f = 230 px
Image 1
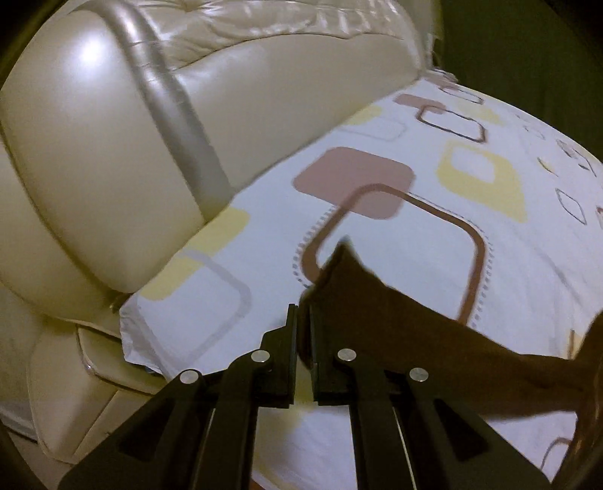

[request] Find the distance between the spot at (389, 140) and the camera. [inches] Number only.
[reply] 17.7
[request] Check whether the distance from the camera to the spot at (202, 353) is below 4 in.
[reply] No
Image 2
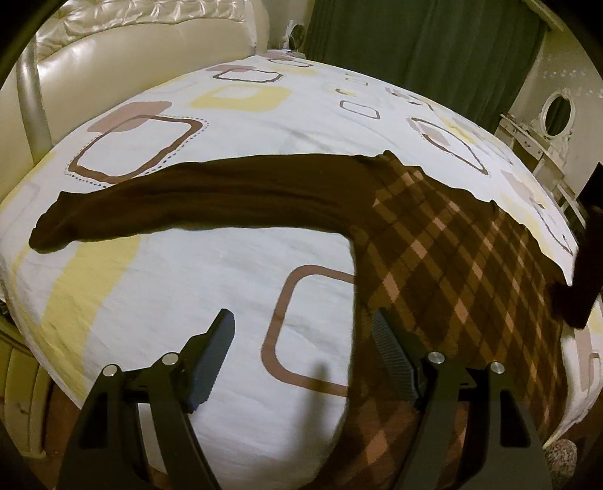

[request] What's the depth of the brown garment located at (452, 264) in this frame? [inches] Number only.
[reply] 8.3
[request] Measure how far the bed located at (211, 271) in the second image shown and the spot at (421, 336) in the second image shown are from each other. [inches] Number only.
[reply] 6.9
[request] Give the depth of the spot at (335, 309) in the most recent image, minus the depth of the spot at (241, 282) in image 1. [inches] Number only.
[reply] -4.5
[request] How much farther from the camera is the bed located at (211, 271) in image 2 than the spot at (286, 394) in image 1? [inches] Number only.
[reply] 4.2
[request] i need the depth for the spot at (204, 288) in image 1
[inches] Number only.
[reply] 11.2
